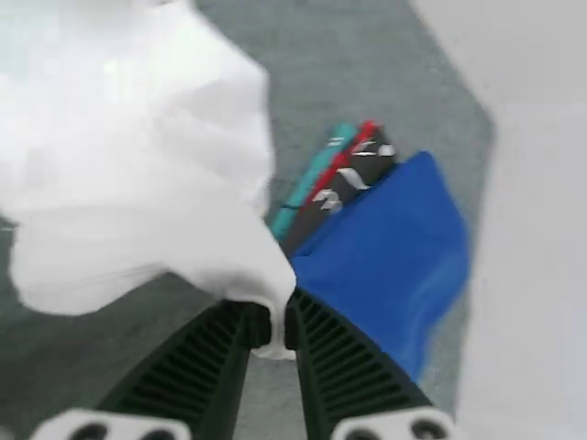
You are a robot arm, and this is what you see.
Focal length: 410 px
what is distance of the spot at pixel x=207, y=376 to the camera
Give it in inches. Reply in plain English.
Answer: Depth: 3.6 inches.
what is distance of the spot at pixel x=544, y=84 to the camera
Give it in inches. Reply in plain English.
Answer: Depth: 21.8 inches.
what is distance of the spot at pixel x=555, y=422 to the camera
Give it in inches. Reply in plain English.
Answer: Depth: 16.5 inches.
what is distance of the spot at pixel x=314, y=288 to the camera
Give it in inches. Reply in plain English.
Answer: Depth: 10.6 inches.
what is distance of the spot at pixel x=541, y=211 to the camera
Give it in inches. Reply in plain English.
Answer: Depth: 20.9 inches.
what is distance of the spot at pixel x=127, y=308 to the camera
Give it in inches. Reply in plain English.
Answer: Depth: 9.8 inches.
How far into the scene is the spot at pixel x=381, y=333, counting from the camera? Give it in inches. Reply in plain English.
Answer: Roughly 11.4 inches from the viewpoint.
